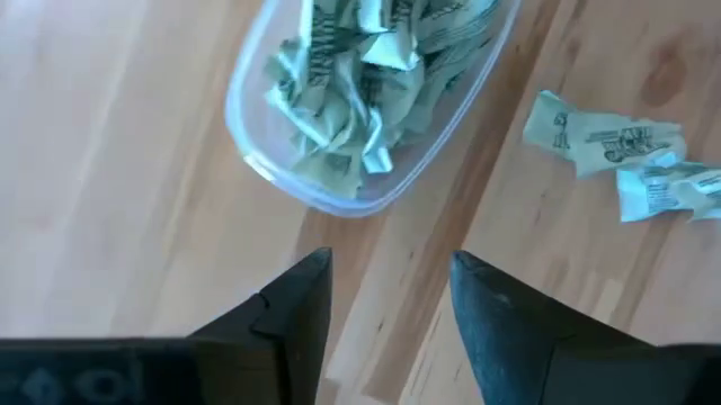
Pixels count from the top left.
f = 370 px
**Question:** Tell me how the hand must move, in its own frame, to be at the container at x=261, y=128. Measure in inches.
**Answer:** 2.7 inches to the left, 1.0 inches up, 4.4 inches forward

